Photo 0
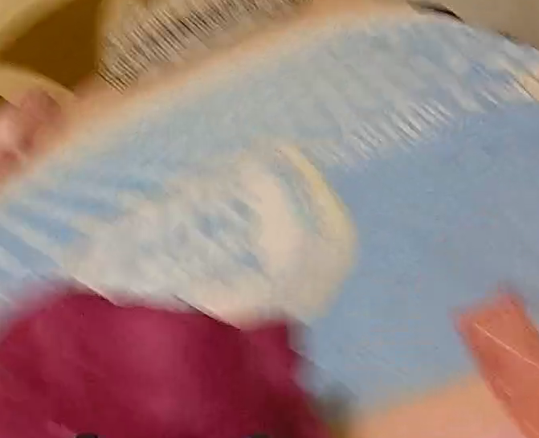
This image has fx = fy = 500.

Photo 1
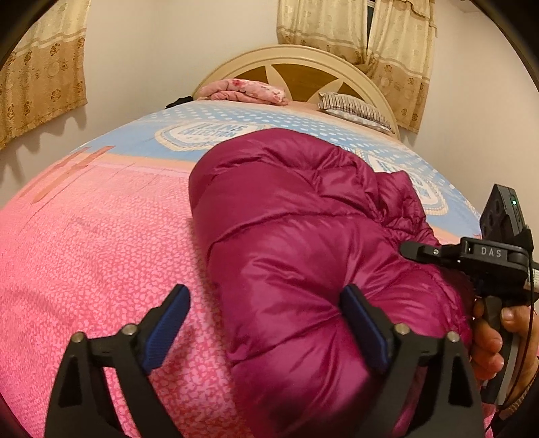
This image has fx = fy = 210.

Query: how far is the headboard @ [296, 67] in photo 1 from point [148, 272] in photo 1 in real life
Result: Approx. 179.8 cm
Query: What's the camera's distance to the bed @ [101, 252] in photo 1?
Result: Approx. 15.9 cm
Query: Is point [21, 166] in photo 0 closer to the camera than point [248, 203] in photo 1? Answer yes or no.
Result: No
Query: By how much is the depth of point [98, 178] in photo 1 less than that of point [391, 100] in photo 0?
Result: 34.9 cm
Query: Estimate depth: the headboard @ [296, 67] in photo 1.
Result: Approx. 127.6 cm
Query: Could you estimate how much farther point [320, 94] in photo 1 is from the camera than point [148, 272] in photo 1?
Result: Approx. 121.0 cm
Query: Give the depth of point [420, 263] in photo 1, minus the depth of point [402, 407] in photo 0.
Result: -13.3 cm
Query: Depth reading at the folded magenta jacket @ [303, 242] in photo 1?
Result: Approx. 10.1 cm
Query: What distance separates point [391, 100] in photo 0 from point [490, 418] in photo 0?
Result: Approx. 45.2 cm
